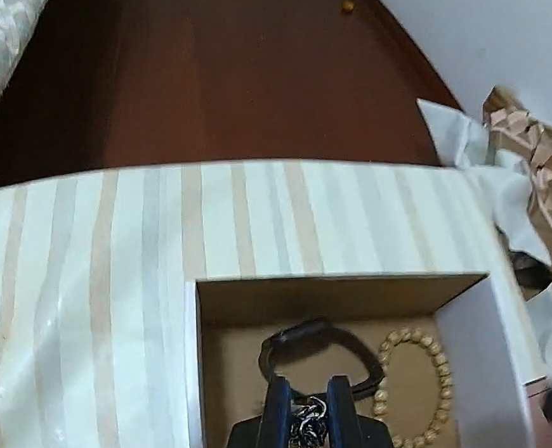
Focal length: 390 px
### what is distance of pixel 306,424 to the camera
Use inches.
roughly 5 inches

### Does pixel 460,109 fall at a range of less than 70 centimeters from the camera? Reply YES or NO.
NO

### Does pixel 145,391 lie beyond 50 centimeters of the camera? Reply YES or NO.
NO

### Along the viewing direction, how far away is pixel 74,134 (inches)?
roughly 35 inches

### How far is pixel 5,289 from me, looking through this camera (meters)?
roughly 0.23 meters

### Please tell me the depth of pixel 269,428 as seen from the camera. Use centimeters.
roughly 9 centimeters

